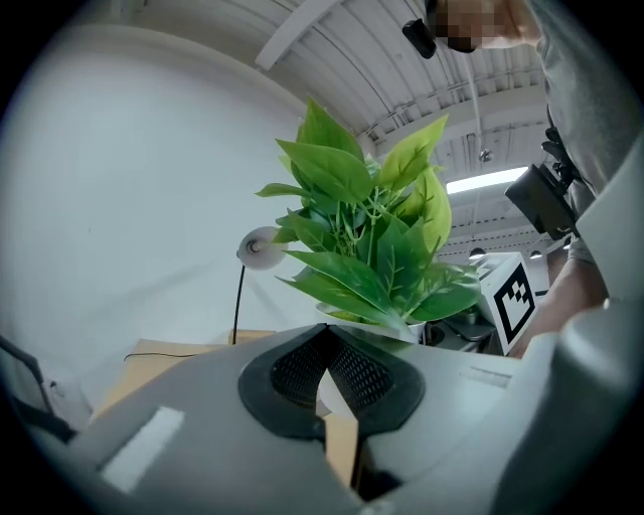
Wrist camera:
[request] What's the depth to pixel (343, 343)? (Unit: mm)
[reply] 85 mm.
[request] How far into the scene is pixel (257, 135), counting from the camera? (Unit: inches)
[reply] 30.3 in.
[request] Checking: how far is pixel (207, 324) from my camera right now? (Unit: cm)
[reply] 52.8 cm.
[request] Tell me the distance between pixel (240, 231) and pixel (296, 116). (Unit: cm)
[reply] 113.2 cm.
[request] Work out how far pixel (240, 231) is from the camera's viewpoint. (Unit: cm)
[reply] 69.0 cm.
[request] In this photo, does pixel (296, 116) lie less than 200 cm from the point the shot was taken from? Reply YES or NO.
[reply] YES.
